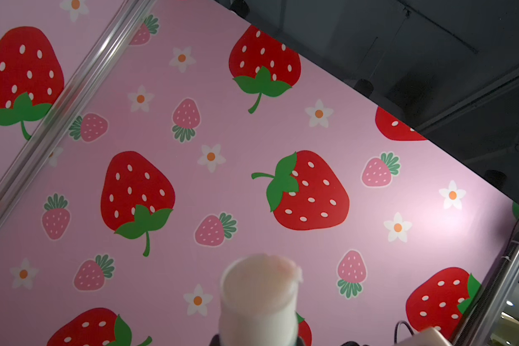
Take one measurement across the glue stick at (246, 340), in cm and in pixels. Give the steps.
Actual size ≈ 1.9 cm
Edges: (219, 339), (295, 343)
Size in pixels = √((295 − 219)² + (343 − 339)²) = 76 px
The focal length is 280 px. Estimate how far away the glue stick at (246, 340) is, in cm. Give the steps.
Distance = focal length × actual size ÷ size in pixels = 280 × 1.9 ÷ 76 = 7.0 cm
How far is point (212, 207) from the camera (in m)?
0.626
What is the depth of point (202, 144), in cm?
64.0
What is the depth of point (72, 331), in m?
0.600
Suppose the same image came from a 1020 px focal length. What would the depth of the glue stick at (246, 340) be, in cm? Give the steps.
Distance = focal length × actual size ÷ size in pixels = 1020 × 1.9 ÷ 76 = 25.5 cm
